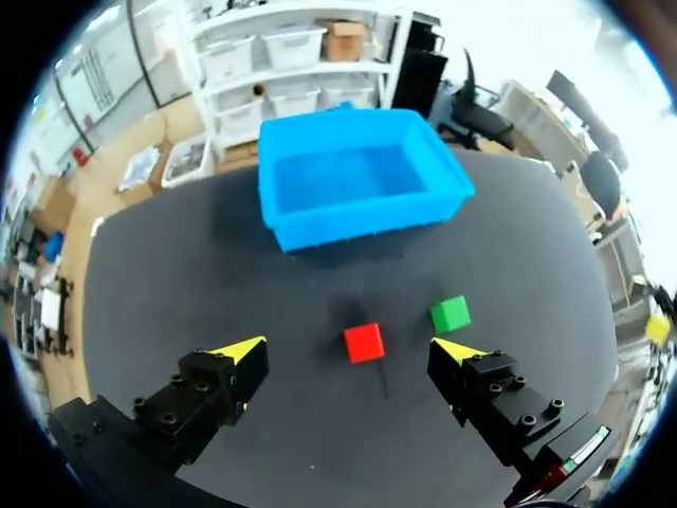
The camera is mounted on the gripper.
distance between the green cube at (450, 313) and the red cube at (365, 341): 9.1 cm
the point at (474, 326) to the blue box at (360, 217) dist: 18.6 cm
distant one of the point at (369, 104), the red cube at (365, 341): the point at (369, 104)
